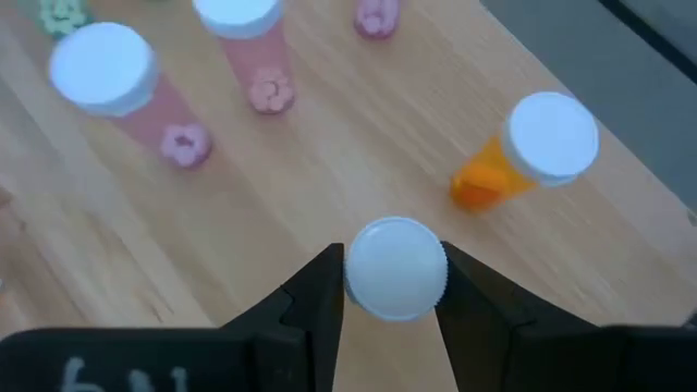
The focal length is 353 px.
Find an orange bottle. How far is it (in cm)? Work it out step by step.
Location: (394, 268)
Endpoints: (396, 216), (396, 320)
Apparent size = 320 − 216 = 104 px
True size ≈ 2.6 cm
Depth = focal length × true size / apparent size = 353 × 2.6 / 104 = 8.8 cm
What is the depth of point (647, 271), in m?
0.155
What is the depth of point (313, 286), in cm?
7.4
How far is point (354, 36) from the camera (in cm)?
17.3
